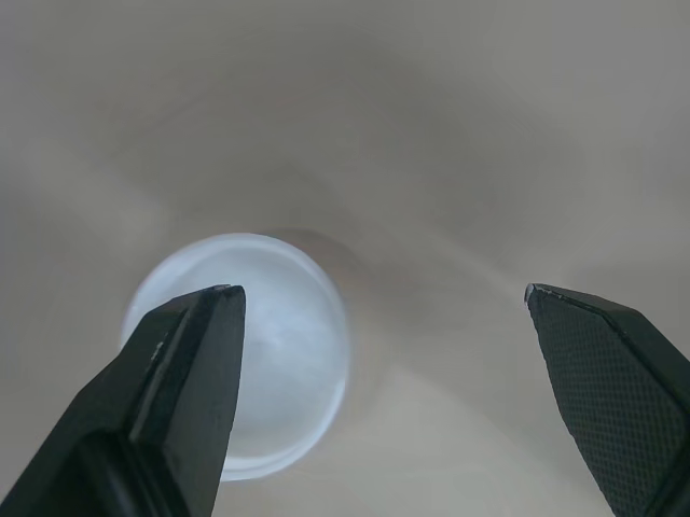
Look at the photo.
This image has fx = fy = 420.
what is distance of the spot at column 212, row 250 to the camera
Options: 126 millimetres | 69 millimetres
126 millimetres

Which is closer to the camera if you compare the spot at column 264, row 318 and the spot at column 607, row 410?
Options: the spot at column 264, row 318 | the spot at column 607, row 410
the spot at column 607, row 410

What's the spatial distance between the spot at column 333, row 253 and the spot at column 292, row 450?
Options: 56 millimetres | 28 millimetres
56 millimetres

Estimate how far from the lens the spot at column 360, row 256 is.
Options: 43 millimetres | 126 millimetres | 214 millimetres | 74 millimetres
126 millimetres

